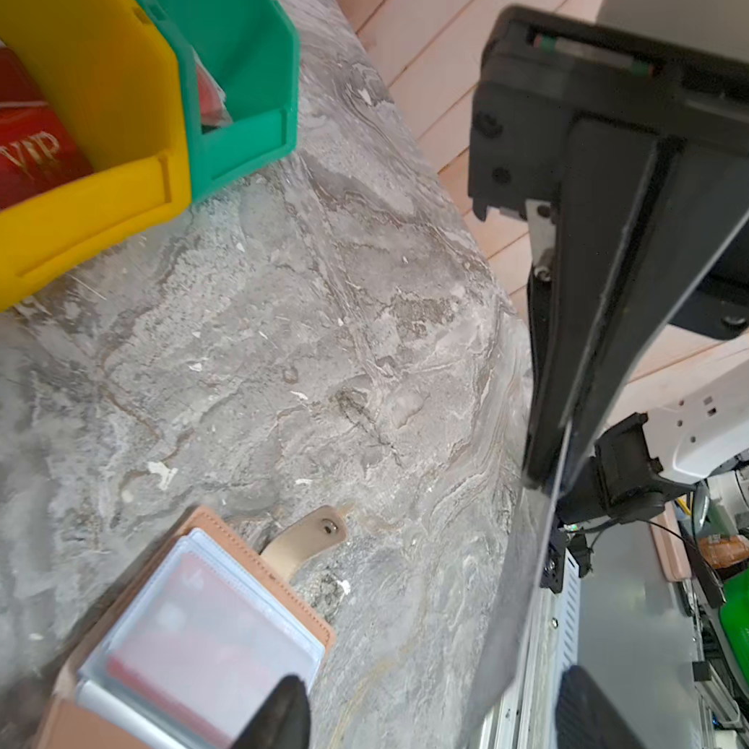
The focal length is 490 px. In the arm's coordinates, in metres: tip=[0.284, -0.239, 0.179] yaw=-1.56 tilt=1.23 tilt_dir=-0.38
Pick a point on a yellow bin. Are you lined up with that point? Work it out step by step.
Yellow bin: at (73, 24)
Spot straight below the gripper: (134, 736)
Offset right in the picture ≈ -0.118 m
Offset up in the picture ≈ 0.244 m
Picture right, in the arm's axes = (cos(yaw), sin(yaw)) = (cos(-1.56), sin(-1.56)) = (0.011, -1.000)
Picture up, in the arm's axes = (-sin(yaw), cos(yaw)) = (1.000, 0.011)
Move = offset right × picture right + offset up × picture up = -0.118 × (0.011, -1.000) + 0.244 × (1.000, 0.011) = (0.243, 0.121) m
Target = tip + move = (0.284, -0.239) + (0.243, 0.121) = (0.527, -0.118) m
Length of the move = √(0.243² + 0.121²) = 0.271 m
Lined up (within 0.02 m)? 0.271 ≥ 0.02, so no
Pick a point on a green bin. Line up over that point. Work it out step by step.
Green bin: at (217, 12)
Spot straight below the gripper: (134, 736)
Offset right in the picture ≈ -0.077 m (measured in the arm's xy plane; from this camera angle, the point appears right of the landing spot)
Offset up in the picture ≈ 0.359 m
Picture right, in the arm's axes = (cos(yaw), sin(yaw)) = (cos(-1.56), sin(-1.56)) = (0.011, -1.000)
Picture up, in the arm's axes = (-sin(yaw), cos(yaw)) = (1.000, 0.011)
Move = offset right × picture right + offset up × picture up = -0.077 × (0.011, -1.000) + 0.359 × (1.000, 0.011) = (0.358, 0.081) m
Target = tip + move = (0.284, -0.239) + (0.358, 0.081) = (0.642, -0.158) m
Length of the move = √(0.358² + 0.081²) = 0.367 m
Lined up to begin with (within 0.02 m)? 0.367 ≥ 0.02, so no
